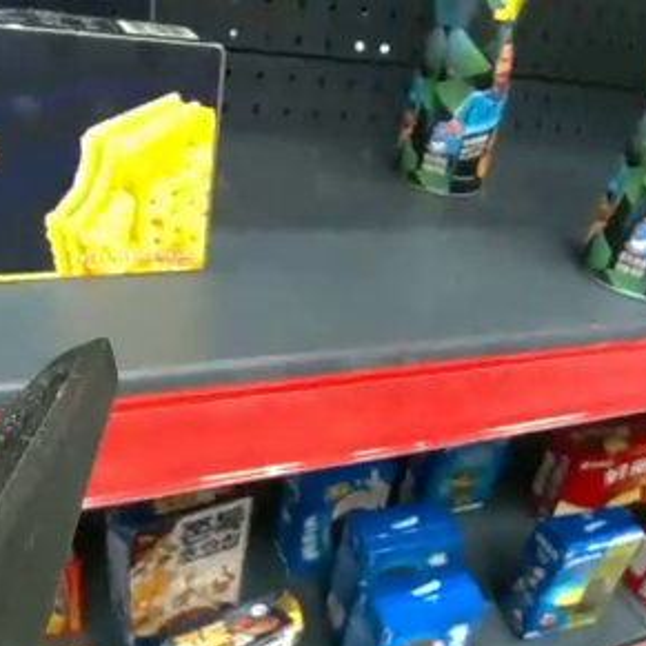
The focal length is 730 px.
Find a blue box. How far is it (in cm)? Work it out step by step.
Pixel: (584, 544)
Edge pixels: (536, 635), (601, 511)
Size in pixels = √((601 − 536)² + (635 − 511)²) = 140 px
Real size ≈ 13.7 cm
Depth = focal length × real size / size in pixels = 730 × 13.7 / 140 = 71.4 cm
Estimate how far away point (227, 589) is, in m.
0.644
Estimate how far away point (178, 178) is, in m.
0.305
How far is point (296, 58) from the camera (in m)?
0.517
